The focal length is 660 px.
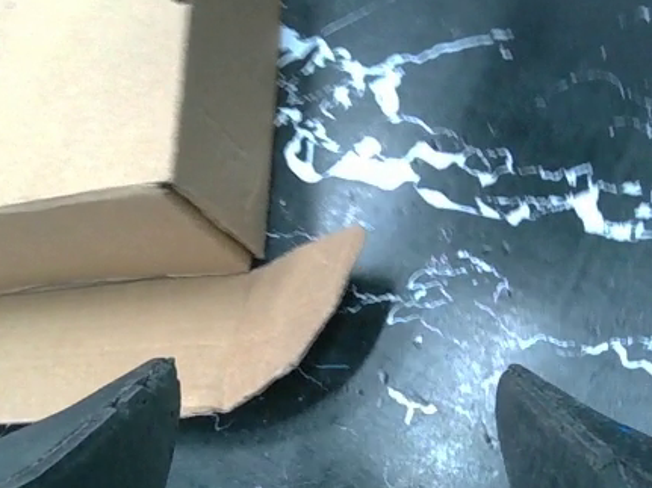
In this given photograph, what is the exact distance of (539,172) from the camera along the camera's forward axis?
0.211m

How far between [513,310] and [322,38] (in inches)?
5.23

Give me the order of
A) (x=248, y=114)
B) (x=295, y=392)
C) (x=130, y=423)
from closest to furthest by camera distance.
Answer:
(x=130, y=423) → (x=295, y=392) → (x=248, y=114)

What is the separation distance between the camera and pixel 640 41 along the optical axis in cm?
21.8

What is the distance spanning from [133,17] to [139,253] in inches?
2.87

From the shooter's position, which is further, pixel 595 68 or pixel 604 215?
pixel 595 68

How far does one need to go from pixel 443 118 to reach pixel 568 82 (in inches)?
1.67

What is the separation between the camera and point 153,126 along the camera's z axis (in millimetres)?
187

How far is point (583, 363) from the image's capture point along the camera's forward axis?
18.4cm

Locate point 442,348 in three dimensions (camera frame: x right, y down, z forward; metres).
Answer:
(0.036, 0.032, 0.199)

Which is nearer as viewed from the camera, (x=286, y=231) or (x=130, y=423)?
(x=130, y=423)

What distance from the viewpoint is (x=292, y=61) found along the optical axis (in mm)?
262

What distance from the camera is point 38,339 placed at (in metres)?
0.232

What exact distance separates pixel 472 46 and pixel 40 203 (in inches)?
6.07

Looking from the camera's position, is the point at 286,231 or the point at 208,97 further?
the point at 286,231

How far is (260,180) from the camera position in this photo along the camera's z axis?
0.235 m

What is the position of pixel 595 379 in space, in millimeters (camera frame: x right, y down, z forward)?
(77, 39, 181)

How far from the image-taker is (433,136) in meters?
0.229

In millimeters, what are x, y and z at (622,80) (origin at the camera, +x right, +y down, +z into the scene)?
(97, -53, 214)

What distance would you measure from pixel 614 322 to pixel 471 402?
0.048m

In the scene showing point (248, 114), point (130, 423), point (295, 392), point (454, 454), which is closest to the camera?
point (130, 423)

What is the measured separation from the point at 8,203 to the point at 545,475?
163mm

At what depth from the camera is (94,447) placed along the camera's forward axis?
0.098m
